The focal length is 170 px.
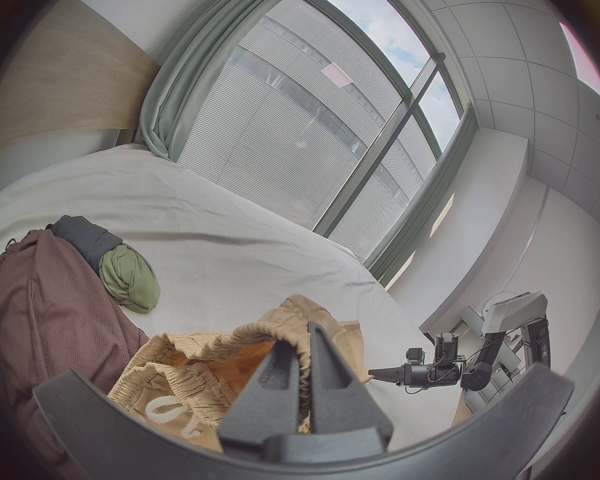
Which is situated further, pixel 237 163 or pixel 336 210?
pixel 336 210

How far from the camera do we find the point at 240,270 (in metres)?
0.46

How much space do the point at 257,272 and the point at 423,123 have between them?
2.16m

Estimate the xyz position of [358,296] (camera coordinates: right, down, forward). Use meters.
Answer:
(0.292, 0.283, 0.793)

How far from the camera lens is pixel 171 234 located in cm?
38.6

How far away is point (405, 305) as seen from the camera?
1699 mm

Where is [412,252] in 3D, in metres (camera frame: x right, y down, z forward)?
(1.387, 0.153, 1.839)

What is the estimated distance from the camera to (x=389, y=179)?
1.48m

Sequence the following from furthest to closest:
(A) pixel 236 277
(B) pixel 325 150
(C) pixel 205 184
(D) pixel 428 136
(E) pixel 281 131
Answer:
(D) pixel 428 136 → (B) pixel 325 150 → (E) pixel 281 131 → (C) pixel 205 184 → (A) pixel 236 277

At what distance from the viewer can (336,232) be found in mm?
1565

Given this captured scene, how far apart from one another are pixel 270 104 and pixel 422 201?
1784 millimetres

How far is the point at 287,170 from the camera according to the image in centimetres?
124.7

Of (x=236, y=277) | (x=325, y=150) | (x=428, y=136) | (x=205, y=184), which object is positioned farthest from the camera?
(x=428, y=136)

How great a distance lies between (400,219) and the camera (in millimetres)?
1692

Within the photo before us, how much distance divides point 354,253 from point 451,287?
1.14 metres

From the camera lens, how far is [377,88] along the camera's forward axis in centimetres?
108.2

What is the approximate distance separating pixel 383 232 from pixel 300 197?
105.4 centimetres

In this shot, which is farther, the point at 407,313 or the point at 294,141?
the point at 407,313

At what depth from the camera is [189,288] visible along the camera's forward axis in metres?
0.30

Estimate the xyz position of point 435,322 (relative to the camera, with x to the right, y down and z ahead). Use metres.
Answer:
(1.801, 1.113, 1.723)

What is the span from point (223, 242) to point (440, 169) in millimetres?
2218

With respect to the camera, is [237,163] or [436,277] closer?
[237,163]

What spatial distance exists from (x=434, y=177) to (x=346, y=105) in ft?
4.12
